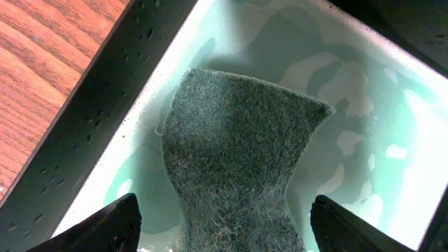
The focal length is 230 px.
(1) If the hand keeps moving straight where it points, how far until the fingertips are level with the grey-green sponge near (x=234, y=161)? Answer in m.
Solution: ~0.006 m.
